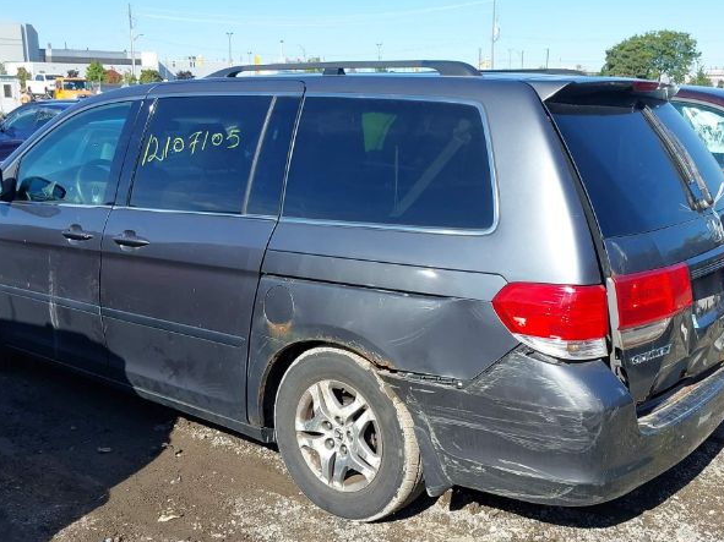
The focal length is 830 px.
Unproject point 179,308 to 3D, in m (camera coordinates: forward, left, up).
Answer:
(4.17, 0.90, -0.19)

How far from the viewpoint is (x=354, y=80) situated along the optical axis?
149 inches

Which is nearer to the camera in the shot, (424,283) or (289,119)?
(424,283)

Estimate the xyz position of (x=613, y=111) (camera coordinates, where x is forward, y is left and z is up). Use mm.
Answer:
(3516, -1066, 676)

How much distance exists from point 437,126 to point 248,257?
42.2 inches

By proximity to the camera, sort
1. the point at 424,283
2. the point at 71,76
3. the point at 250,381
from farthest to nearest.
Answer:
1. the point at 71,76
2. the point at 250,381
3. the point at 424,283

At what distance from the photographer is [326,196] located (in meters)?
3.67

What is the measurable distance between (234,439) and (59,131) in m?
2.21

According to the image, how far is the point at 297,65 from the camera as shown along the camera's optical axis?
4287mm

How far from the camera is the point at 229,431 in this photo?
4.79m

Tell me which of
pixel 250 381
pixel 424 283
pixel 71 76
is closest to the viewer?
pixel 424 283

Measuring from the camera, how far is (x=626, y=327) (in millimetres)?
3041

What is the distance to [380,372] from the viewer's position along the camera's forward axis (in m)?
3.38

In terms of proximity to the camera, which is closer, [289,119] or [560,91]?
[560,91]

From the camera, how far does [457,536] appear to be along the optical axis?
3611mm

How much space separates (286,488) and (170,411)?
1.29m

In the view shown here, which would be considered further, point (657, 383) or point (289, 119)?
point (289, 119)

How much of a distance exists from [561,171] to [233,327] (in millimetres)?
1714

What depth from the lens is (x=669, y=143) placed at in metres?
3.76

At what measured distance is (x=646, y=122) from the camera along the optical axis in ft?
12.0

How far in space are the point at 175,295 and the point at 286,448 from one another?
0.96 metres

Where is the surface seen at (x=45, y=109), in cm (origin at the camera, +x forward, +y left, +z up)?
(1699, 631, 323)

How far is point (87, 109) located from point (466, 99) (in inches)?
104
